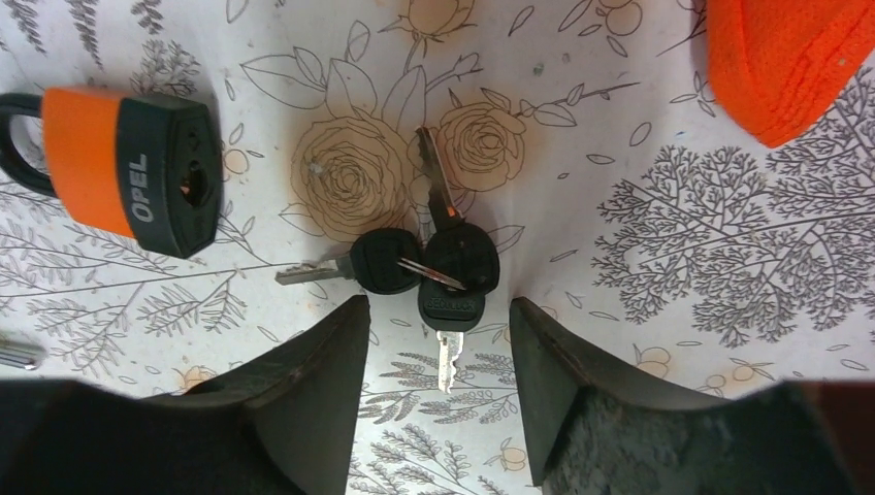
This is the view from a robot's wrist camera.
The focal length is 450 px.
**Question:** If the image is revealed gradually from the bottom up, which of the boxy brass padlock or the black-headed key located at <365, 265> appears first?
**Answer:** The black-headed key.

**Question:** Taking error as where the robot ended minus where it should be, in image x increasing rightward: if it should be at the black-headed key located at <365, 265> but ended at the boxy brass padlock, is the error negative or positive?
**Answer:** Negative.

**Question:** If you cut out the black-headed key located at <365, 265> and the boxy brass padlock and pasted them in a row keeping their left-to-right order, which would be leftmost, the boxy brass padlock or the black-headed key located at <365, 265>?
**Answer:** The boxy brass padlock.

